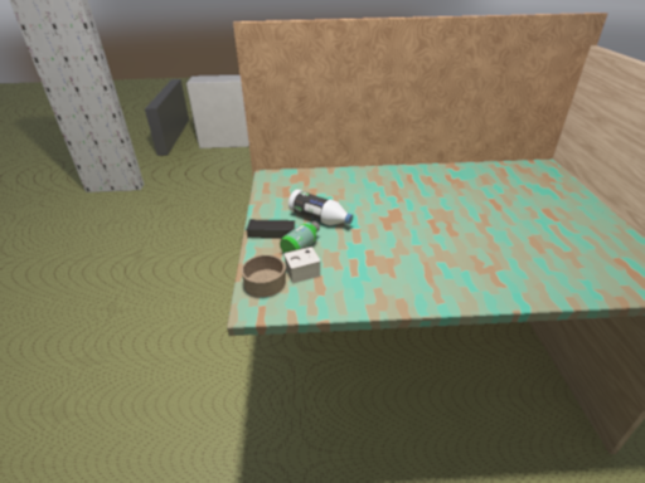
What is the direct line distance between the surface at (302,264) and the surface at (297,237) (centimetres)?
Approximately 11 cm
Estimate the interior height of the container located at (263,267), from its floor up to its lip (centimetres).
Approximately 4 cm
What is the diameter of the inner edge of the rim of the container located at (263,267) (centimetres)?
Approximately 10 cm
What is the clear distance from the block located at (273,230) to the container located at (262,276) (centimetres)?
Approximately 13 cm
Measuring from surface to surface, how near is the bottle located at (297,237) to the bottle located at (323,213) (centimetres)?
Approximately 4 cm
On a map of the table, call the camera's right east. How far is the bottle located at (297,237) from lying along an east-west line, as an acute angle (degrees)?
Approximately 55 degrees
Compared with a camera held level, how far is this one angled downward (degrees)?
Approximately 36 degrees
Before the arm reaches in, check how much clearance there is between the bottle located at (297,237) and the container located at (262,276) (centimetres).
Approximately 6 cm
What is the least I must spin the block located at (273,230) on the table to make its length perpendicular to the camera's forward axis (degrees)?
Approximately 3 degrees
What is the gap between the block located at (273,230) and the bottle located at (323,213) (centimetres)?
Approximately 5 cm
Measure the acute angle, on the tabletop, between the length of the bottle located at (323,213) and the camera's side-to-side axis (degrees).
Approximately 33 degrees
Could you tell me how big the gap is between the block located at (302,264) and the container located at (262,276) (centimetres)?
Approximately 1 cm
